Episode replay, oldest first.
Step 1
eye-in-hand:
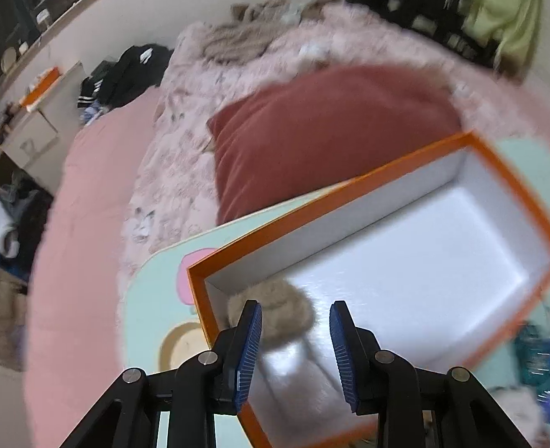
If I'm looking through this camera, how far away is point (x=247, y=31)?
The camera sees point (x=247, y=31) at a depth of 26.8 inches.

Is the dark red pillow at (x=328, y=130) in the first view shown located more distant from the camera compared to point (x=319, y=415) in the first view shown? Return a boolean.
True

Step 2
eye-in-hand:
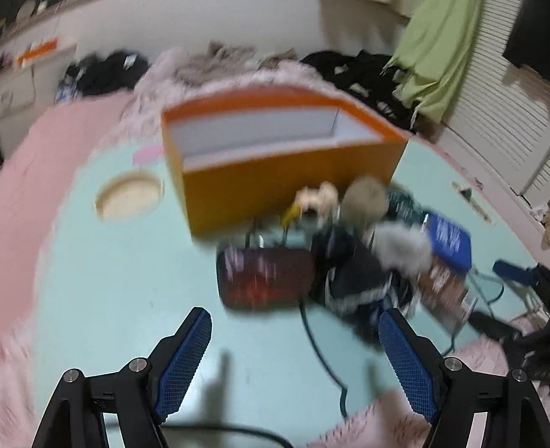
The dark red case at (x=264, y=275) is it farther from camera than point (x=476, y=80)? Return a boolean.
False

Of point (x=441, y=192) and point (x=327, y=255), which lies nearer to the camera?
Comparing point (x=441, y=192) with point (x=327, y=255), the nearer to the camera is point (x=327, y=255).

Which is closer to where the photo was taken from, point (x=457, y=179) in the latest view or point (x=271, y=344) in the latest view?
Out of point (x=457, y=179) in the latest view and point (x=271, y=344) in the latest view, closest to the camera is point (x=271, y=344) in the latest view.

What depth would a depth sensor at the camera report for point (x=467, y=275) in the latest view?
Point (x=467, y=275) in the latest view is at a depth of 8.0 inches.

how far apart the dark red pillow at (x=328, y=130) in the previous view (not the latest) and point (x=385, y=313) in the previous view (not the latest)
The dark red pillow at (x=328, y=130) in the previous view (not the latest) and point (x=385, y=313) in the previous view (not the latest) are 6.7 inches apart.

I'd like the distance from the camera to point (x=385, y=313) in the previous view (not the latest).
Relative to the camera, point (x=385, y=313) in the previous view (not the latest) sits at a depth of 6.4 inches.

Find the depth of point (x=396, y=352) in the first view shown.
The range from the camera to point (x=396, y=352) in the first view shown is 5.8 inches.

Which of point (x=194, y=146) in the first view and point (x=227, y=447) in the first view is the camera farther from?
Looking at point (x=194, y=146) in the first view and point (x=227, y=447) in the first view, the one further back is point (x=194, y=146) in the first view.

